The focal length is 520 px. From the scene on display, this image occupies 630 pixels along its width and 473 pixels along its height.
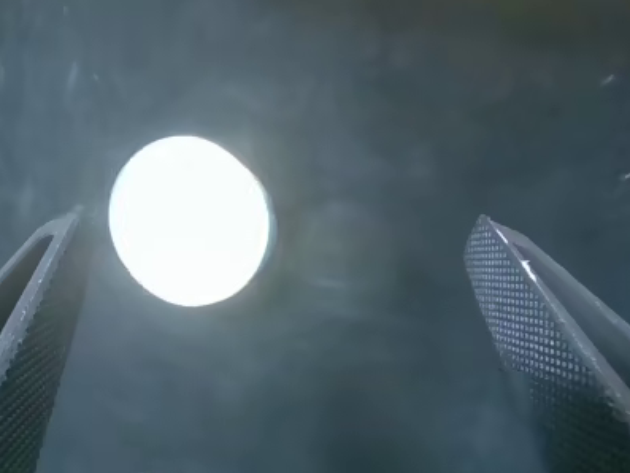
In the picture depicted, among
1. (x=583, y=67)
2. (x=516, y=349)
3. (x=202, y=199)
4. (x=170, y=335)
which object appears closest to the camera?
(x=516, y=349)

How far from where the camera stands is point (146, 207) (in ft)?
0.688

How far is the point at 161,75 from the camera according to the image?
0.792 feet

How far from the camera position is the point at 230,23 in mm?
238

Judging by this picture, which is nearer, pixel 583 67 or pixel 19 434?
pixel 19 434

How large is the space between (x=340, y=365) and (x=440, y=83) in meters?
0.132

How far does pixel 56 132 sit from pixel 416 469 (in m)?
0.238

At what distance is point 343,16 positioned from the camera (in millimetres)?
234

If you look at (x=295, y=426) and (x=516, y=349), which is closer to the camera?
(x=516, y=349)

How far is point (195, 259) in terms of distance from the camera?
8.26 inches

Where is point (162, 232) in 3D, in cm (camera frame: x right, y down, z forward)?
(-6.4, -0.2, 21.0)

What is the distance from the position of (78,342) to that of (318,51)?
0.186 m

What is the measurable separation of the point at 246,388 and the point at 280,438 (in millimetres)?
29

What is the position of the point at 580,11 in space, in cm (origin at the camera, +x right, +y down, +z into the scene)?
(10.6, -9.0, 22.8)

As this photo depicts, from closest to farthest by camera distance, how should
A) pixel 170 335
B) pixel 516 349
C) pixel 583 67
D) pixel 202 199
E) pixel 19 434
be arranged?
pixel 19 434
pixel 516 349
pixel 202 199
pixel 583 67
pixel 170 335

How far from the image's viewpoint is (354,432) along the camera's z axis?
9.51 inches

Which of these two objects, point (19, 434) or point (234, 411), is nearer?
point (19, 434)

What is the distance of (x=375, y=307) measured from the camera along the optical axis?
0.239m

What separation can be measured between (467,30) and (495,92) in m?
0.029

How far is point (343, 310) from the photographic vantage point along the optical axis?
0.240 meters

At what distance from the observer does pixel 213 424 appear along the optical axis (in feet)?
0.815

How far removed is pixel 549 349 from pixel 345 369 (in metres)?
0.149

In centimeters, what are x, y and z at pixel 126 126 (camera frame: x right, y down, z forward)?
(-9.2, -5.4, 24.4)
